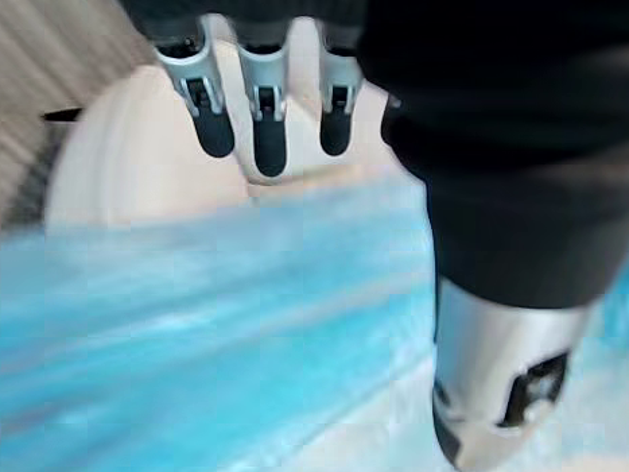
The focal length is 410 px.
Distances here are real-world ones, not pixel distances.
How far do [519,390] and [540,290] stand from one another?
2.1 cm

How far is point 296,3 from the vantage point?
7.9cm

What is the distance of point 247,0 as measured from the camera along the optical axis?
0.08m

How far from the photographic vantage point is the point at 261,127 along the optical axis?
0.571 ft

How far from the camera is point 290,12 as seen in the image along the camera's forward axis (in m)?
0.08

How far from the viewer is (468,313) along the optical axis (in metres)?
0.06

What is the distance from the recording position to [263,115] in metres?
0.17

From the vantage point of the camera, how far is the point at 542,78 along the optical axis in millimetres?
44

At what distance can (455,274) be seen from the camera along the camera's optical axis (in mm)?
59

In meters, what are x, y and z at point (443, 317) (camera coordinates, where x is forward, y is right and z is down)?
(0.068, 0.022, 0.013)

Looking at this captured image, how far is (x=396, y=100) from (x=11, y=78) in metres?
1.07

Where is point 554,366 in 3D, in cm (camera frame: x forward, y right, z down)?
(6.3, 3.7, 2.0)

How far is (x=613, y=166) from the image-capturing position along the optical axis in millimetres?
45

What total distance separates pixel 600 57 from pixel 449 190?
2.0 centimetres

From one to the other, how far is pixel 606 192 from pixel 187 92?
5.71 inches

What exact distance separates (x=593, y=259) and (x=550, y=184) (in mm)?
13

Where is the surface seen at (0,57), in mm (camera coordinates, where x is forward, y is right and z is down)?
(847, -650, -370)

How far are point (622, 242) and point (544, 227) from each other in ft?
0.04
